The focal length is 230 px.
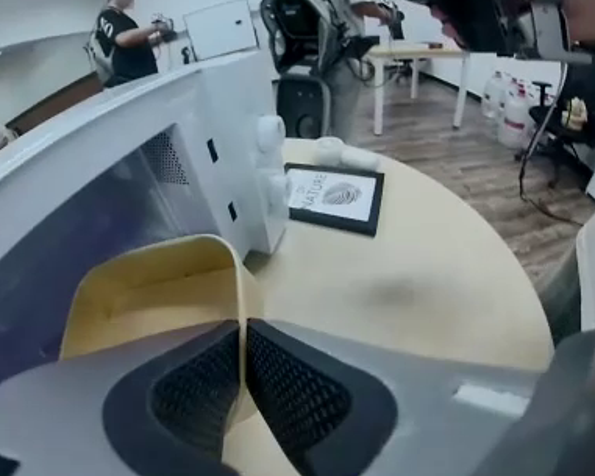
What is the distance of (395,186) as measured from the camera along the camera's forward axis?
0.433m

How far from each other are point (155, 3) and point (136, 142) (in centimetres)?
516.2

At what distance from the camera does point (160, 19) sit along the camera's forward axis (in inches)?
37.61

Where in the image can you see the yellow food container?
(150,286)

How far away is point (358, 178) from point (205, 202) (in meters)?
0.313

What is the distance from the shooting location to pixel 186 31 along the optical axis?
9.685 feet

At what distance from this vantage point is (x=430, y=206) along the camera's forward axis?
0.391 m

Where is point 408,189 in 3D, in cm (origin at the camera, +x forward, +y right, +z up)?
(42.5, 20.5, 8.3)

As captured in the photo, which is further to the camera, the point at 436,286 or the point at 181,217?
the point at 436,286

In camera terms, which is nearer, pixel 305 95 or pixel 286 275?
pixel 286 275

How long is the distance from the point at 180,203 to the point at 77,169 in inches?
5.60

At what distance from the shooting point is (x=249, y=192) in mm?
260

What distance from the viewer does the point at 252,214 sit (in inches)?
11.16

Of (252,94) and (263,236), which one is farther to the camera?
(263,236)

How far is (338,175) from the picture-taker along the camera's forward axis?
0.455 m

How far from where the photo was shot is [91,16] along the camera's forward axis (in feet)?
6.699

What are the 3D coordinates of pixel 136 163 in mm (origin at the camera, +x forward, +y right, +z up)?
(201, -166, 76)

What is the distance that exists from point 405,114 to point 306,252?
9.428 ft
